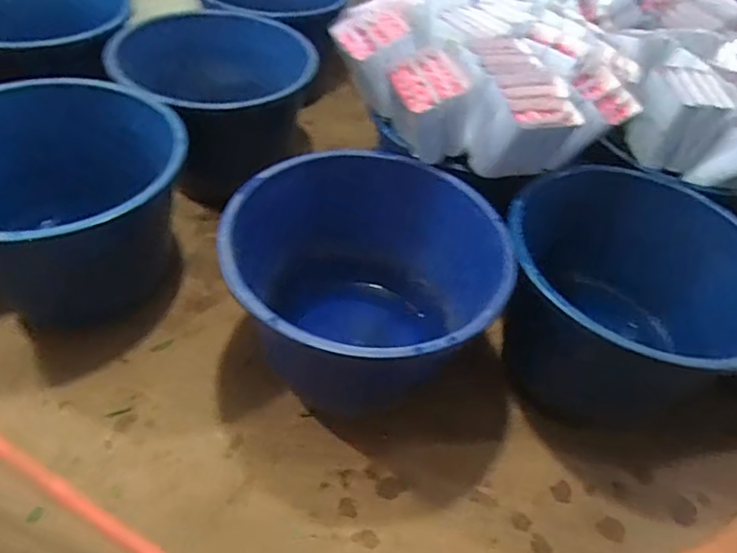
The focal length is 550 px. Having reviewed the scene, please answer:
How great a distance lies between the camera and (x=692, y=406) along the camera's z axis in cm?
141.8

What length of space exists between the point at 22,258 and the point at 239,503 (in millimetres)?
839

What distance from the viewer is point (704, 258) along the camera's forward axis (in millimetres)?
1409

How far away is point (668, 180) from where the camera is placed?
4.705 feet

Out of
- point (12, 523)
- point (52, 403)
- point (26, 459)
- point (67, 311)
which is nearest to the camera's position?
point (26, 459)

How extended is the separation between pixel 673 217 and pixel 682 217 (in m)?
0.021

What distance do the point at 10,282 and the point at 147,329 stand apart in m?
0.371

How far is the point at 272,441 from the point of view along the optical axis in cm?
136.3

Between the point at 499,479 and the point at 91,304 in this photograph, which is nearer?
the point at 499,479

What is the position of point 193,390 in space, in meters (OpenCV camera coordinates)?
(-0.440, 0.286, 1.381)

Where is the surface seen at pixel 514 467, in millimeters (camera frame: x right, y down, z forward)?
(360, 471, 1372)

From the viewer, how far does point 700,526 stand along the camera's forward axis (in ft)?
4.158

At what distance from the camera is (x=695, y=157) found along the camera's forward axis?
1.391 meters

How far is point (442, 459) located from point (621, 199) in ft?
2.733

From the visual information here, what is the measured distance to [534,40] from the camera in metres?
1.420

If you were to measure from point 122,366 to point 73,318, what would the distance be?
218 mm

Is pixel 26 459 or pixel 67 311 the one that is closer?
pixel 26 459

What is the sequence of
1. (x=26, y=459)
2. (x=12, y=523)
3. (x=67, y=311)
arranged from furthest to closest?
(x=67, y=311)
(x=12, y=523)
(x=26, y=459)

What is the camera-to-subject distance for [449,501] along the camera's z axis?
1.340 metres

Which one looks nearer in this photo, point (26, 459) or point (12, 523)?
point (26, 459)

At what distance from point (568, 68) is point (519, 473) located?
3.276 ft

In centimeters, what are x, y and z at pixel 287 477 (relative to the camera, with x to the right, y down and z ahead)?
(-19.1, 47.5, 130.5)

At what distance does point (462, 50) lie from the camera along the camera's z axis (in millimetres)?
1350
